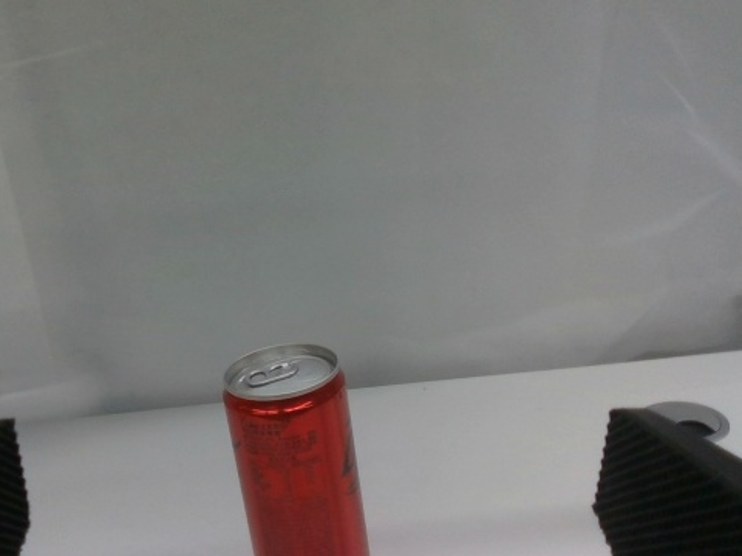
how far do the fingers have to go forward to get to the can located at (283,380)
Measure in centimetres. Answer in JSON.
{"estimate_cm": 16.9}
